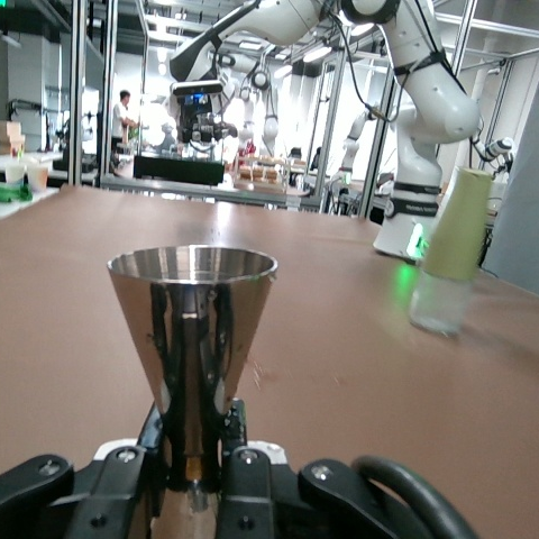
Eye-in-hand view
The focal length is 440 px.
From where the picture was taken, the bottle located at (449,268) is about 23.8 in away.
The span of the bottle located at (449,268) along its longest direction is 9.0 in.
